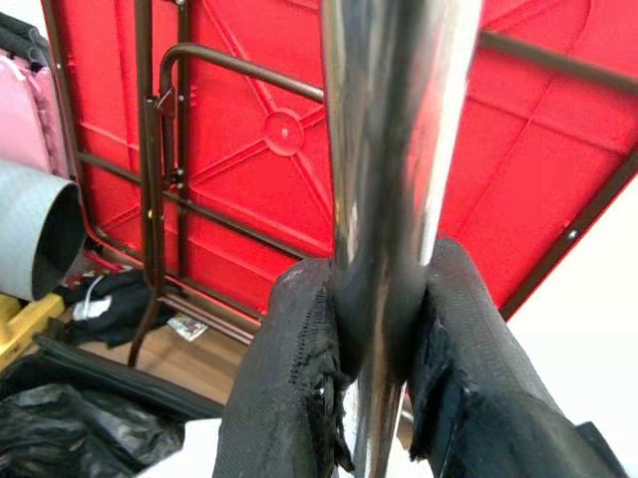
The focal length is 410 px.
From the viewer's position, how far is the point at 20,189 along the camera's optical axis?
2.473 feet

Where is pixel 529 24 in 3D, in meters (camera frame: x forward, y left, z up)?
(0.420, -0.218, 0.219)

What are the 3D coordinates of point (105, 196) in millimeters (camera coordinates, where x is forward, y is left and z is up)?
(843, 447, 81)

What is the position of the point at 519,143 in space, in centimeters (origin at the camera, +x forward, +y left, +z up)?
(48.9, -24.1, 11.1)

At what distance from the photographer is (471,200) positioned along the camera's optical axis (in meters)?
0.55

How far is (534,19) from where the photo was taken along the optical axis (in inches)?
16.40

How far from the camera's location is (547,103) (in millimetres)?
454

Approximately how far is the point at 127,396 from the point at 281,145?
1.427 ft

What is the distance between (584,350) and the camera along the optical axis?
692 millimetres

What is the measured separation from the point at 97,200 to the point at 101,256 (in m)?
0.24

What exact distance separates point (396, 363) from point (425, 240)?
0.03 m

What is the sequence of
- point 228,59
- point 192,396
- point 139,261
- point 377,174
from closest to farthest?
point 377,174
point 228,59
point 192,396
point 139,261

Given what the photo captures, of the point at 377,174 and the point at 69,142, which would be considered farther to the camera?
the point at 69,142

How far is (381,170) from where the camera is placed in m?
0.06

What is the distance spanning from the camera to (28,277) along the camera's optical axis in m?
0.77

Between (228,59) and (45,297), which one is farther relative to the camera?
(45,297)

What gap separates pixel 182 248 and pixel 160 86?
0.35 m

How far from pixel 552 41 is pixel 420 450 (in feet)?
1.58

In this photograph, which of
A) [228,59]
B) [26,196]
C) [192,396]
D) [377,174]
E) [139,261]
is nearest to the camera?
[377,174]

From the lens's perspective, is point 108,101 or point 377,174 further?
point 108,101

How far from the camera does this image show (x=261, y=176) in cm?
65.1

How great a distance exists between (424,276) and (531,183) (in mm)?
511

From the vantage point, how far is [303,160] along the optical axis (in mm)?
604
